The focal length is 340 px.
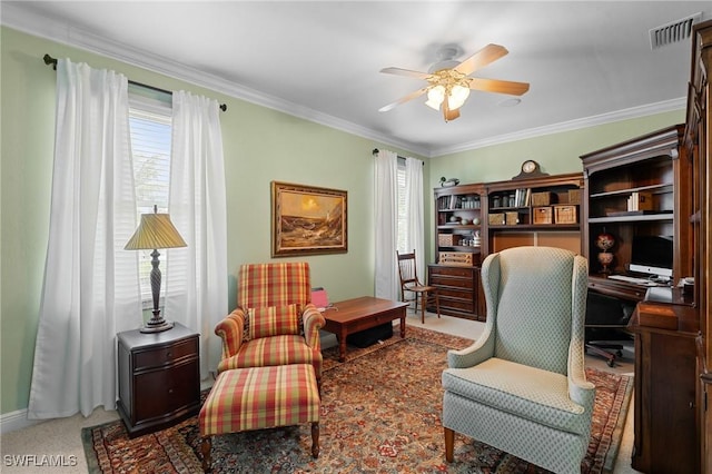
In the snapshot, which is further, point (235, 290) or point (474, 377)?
point (235, 290)

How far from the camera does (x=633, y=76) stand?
3.03m

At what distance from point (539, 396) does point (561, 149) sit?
3.84m

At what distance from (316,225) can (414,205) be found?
6.43 ft

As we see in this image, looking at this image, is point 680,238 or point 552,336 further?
point 680,238

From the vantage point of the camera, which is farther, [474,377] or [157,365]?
[157,365]

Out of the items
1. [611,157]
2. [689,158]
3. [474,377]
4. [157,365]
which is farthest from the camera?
[611,157]

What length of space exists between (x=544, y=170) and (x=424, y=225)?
74.7 inches

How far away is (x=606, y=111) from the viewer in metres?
3.89

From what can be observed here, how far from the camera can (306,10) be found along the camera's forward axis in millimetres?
2117

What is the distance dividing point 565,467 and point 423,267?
13.3ft

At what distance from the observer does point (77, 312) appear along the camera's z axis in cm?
228

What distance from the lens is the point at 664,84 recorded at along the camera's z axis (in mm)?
3166

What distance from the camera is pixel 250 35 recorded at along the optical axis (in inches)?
93.8

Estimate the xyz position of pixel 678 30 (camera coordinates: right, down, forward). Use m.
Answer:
(2.22, -1.42, 2.31)

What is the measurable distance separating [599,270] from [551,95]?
6.83ft

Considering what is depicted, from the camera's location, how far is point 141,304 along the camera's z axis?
2.60 m

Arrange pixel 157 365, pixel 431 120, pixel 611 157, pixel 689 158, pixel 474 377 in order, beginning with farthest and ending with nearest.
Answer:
1. pixel 431 120
2. pixel 611 157
3. pixel 689 158
4. pixel 157 365
5. pixel 474 377

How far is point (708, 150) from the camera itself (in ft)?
3.82

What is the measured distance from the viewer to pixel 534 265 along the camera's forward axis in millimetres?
2068

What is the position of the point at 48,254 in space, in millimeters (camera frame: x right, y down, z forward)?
(-2020, 113, 2203)

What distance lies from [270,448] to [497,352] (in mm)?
1506

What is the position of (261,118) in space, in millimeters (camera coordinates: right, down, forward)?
(-955, -1204, 3408)
